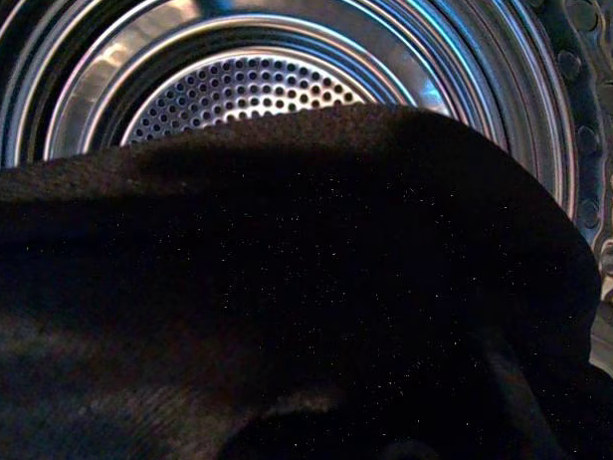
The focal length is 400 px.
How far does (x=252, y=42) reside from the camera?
0.403 metres

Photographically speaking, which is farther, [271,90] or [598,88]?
[271,90]

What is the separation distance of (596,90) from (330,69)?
0.234m

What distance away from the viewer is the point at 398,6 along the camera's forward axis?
37.2 cm

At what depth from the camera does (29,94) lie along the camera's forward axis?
35.9 cm

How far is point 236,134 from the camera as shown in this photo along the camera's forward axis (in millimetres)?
71

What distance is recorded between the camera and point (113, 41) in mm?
371

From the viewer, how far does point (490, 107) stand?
38.0 centimetres

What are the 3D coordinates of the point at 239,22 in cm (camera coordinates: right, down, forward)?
(-6.5, -20.1, 38.5)

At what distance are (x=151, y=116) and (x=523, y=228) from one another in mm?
408

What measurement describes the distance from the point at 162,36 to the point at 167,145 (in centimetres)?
37.2

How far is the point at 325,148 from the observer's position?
0.073m

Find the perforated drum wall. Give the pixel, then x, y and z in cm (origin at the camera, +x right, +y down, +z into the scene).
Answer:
[249, 90], at (-6.0, -14.7, 41.9)

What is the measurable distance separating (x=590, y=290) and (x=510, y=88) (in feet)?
1.088

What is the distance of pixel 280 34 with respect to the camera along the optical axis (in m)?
0.397

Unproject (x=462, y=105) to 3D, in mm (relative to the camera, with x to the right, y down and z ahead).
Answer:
(154, -123, 392)
